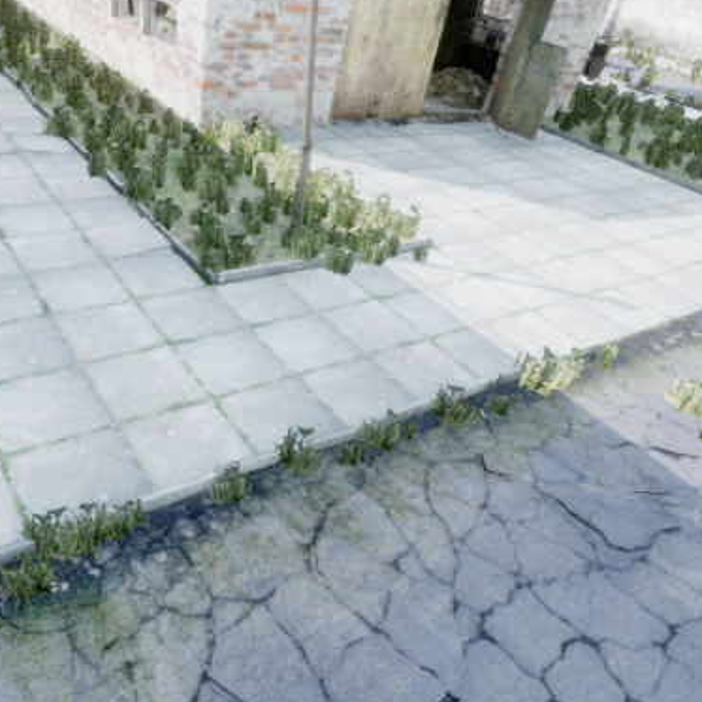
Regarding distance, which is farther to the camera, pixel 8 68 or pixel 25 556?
pixel 8 68

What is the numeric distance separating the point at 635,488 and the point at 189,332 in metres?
4.85

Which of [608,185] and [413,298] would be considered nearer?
[413,298]

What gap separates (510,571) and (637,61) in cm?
3576

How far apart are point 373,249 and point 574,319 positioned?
2.96m

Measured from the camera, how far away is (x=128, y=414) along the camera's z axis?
5391 millimetres

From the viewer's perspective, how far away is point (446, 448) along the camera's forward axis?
6.01 m

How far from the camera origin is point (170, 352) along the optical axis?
631 cm

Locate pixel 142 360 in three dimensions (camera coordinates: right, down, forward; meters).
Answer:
(-2.21, 0.11, 6.10)

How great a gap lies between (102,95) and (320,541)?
475 inches

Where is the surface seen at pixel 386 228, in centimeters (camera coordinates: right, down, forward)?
(49, -188, 991)

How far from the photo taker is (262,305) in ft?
24.6

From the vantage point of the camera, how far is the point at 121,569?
406 cm

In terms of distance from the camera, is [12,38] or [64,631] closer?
[64,631]

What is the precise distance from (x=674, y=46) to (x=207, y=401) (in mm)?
41286

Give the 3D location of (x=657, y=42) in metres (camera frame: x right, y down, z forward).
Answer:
(16.98, -17.22, 38.79)

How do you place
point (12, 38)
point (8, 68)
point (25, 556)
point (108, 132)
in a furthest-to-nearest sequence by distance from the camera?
point (12, 38), point (8, 68), point (108, 132), point (25, 556)

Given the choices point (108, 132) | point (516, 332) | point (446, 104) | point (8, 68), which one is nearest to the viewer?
point (516, 332)

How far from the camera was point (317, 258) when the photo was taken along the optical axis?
859 centimetres

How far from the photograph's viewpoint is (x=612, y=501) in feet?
19.4

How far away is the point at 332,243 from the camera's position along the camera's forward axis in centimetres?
940

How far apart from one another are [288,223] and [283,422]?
482cm

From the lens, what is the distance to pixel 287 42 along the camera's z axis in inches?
519
